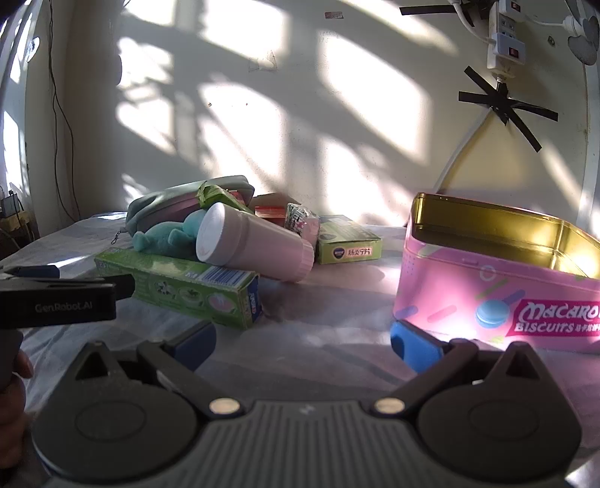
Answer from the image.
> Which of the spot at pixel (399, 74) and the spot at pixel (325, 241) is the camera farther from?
spot at pixel (399, 74)
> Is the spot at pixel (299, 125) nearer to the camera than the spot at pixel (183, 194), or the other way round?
spot at pixel (183, 194)
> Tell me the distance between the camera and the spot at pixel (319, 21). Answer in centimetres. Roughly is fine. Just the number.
35
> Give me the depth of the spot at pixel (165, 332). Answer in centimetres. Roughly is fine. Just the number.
20
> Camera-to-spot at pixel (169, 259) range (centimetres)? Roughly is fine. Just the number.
24
